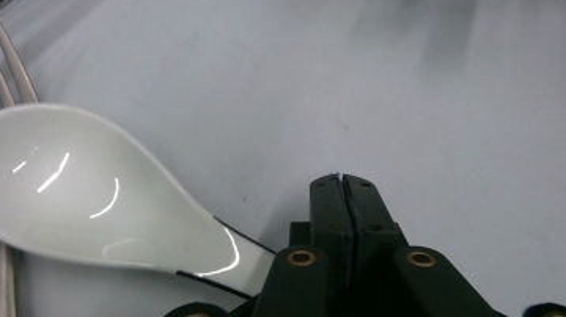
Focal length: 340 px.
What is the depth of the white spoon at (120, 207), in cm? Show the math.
Physical size: about 3.9 cm
Edges: (110, 265), (134, 139)
Size in the image = sqrt((134 - 110)^2 + (265 - 139)^2) = 128 px
Depth = focal length * physical size / size in the image = 340 * 3.9 / 128 = 10.4 cm
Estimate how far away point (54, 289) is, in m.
0.099
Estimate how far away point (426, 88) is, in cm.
15.2
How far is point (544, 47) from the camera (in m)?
0.173
